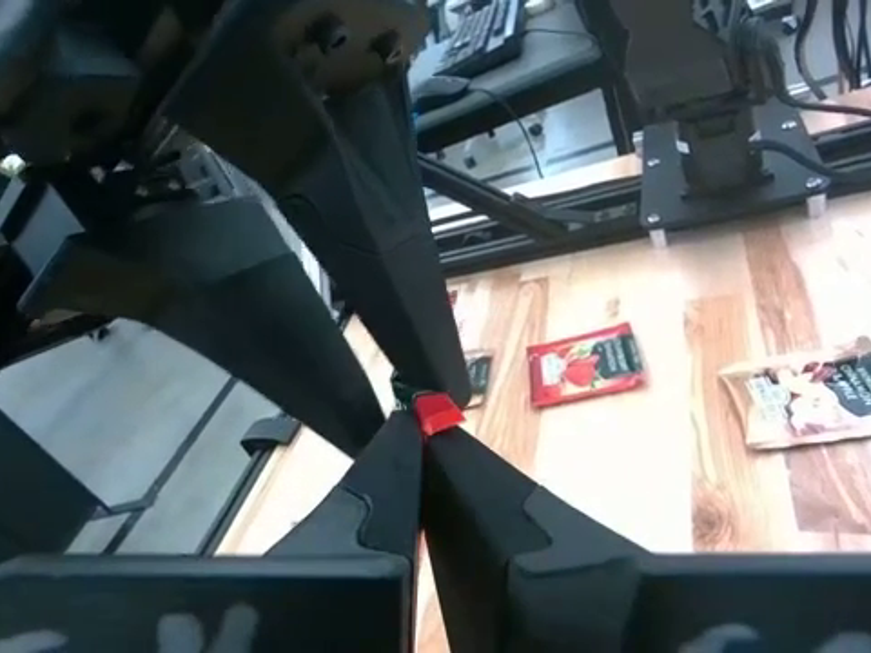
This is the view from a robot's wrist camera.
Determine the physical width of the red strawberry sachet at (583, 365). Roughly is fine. About 0.07 m, judging by the image.
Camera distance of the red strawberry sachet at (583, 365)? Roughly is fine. About 0.41 m.
